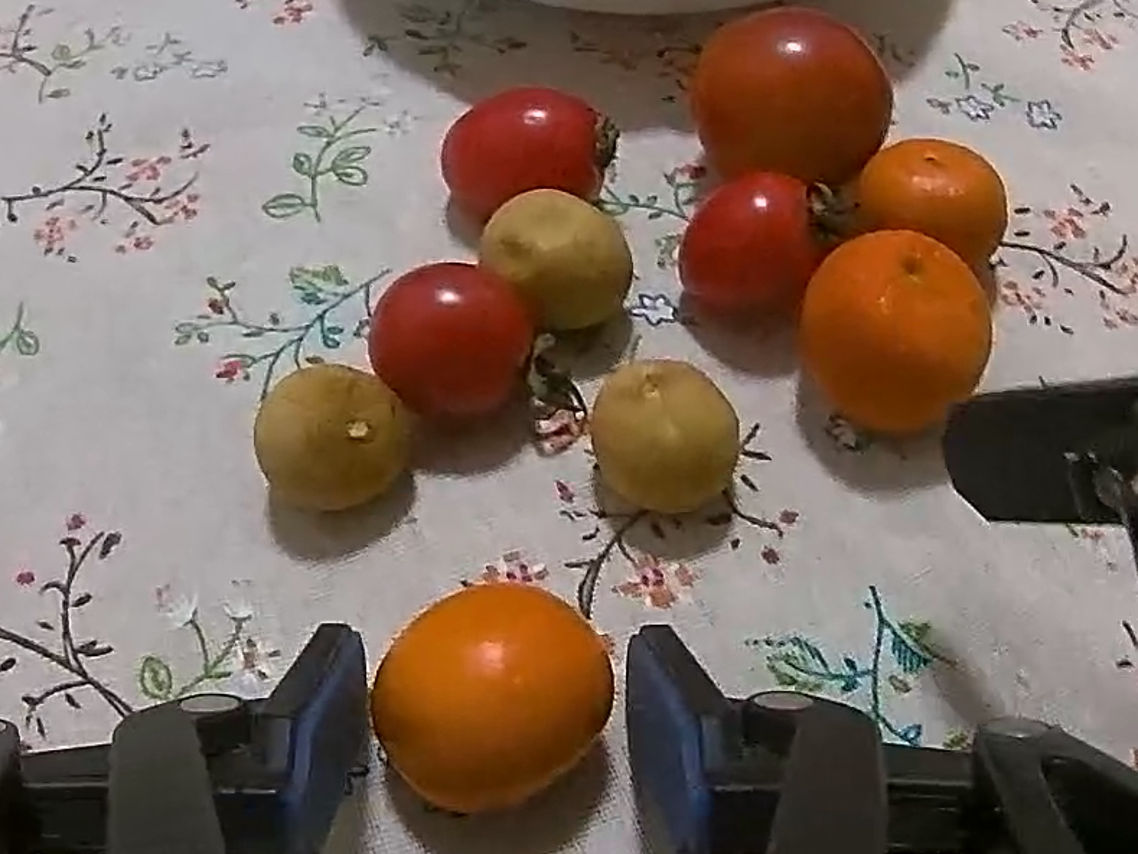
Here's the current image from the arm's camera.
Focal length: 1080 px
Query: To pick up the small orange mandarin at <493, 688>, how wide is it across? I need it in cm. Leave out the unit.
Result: 3.4
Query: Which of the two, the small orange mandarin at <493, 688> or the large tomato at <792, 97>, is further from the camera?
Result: large tomato
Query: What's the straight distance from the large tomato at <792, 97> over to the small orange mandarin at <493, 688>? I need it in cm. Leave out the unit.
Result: 13.3
